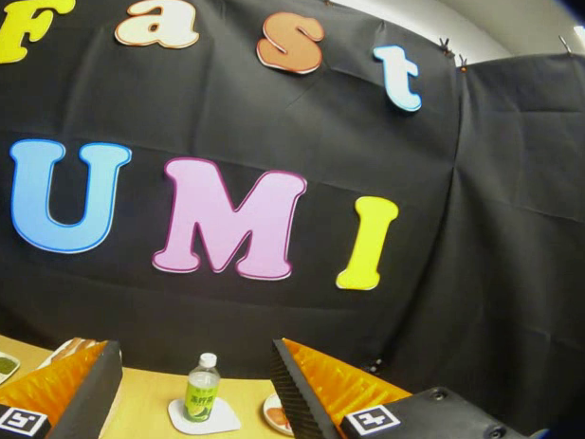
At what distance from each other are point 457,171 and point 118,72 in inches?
44.28

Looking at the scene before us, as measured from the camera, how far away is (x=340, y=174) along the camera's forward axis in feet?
2.759

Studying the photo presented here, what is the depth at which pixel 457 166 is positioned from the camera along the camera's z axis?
3.321 ft

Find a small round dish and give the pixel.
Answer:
(279, 416)

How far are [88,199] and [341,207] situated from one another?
0.656 metres

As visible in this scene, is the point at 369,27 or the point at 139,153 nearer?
the point at 139,153

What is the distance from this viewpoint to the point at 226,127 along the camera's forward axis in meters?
0.721

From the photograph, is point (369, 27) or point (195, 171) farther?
point (369, 27)

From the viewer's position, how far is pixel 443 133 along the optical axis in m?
0.983

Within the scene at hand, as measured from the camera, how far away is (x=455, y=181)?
1.011 meters

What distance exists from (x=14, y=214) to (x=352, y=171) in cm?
92.1

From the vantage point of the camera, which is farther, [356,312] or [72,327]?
[356,312]

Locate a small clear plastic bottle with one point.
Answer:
(202, 387)

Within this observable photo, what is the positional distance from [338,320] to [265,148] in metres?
0.595

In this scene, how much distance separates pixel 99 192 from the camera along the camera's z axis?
628 millimetres

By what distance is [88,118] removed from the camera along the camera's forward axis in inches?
23.74

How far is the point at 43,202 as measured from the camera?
1.903 feet

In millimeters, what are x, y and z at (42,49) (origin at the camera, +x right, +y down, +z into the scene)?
(-645, -572, 530)

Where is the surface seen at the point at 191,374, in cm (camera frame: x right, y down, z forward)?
(-16.4, 32.7, 47.8)
